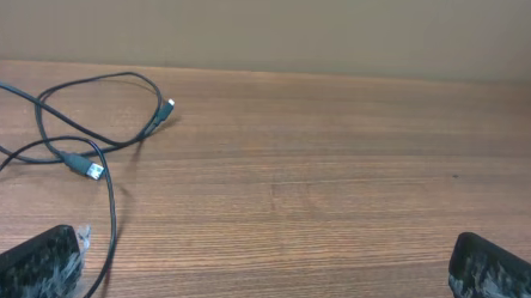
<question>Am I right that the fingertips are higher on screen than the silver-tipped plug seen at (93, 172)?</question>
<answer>No.</answer>
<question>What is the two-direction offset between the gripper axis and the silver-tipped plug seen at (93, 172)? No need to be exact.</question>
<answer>It's 7in to the left and 6in down in the gripper's frame.</answer>
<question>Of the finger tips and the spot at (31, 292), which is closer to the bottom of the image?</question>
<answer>The spot at (31, 292) is closer to the bottom edge than the finger tips.</answer>
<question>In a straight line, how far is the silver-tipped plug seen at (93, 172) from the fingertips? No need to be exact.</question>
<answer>13in, roughly.</answer>
